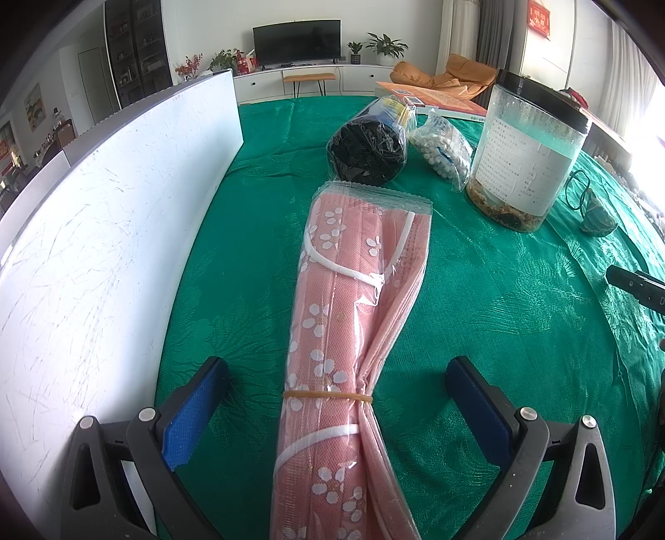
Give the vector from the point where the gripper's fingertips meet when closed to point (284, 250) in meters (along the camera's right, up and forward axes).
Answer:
(-0.032, 0.057, 0.024)

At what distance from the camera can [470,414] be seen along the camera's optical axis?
0.079 m

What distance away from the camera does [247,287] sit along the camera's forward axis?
139 mm

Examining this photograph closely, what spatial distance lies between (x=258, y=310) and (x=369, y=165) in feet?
0.398

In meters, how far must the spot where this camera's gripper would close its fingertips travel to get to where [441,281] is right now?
0.073

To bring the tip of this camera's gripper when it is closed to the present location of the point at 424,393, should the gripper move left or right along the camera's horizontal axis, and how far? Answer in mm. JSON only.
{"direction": "right", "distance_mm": 40}

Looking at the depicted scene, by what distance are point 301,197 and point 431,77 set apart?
224.0cm

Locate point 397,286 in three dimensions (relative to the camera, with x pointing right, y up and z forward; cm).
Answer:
(2.4, 0.0, 9.7)

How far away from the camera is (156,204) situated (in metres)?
0.110

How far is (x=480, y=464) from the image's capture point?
0.081 metres

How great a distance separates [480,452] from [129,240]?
188 millimetres

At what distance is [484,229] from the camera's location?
0.563ft

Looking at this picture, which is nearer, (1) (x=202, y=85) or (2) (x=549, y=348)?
(2) (x=549, y=348)

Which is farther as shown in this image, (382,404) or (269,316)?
(269,316)

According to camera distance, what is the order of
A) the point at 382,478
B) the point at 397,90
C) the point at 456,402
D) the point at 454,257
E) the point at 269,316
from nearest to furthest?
1. the point at 382,478
2. the point at 456,402
3. the point at 269,316
4. the point at 454,257
5. the point at 397,90

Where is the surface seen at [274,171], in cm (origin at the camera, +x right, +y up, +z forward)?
(-5.7, 10.6, 21.4)

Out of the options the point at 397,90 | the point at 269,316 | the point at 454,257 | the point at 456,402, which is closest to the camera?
the point at 456,402

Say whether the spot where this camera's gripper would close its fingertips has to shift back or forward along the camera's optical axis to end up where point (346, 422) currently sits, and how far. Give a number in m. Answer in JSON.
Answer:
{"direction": "back", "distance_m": 0.059}

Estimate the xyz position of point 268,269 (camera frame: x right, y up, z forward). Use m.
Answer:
(-0.040, 0.010, 0.146)

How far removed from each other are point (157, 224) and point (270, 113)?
1.102 feet

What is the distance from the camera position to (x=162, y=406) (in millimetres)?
65

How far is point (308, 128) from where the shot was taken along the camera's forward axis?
28.5 cm

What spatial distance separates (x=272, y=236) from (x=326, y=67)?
275.2cm

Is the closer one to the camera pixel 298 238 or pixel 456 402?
pixel 456 402

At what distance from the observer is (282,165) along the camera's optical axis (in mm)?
221

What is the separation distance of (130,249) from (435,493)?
0.174 m

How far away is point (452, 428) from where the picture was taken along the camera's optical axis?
0.094 m
